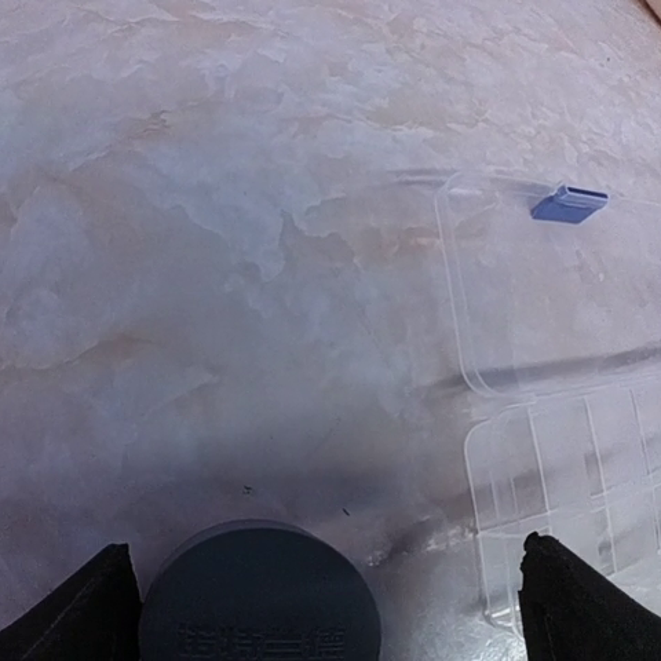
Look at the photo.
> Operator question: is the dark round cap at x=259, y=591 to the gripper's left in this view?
Yes
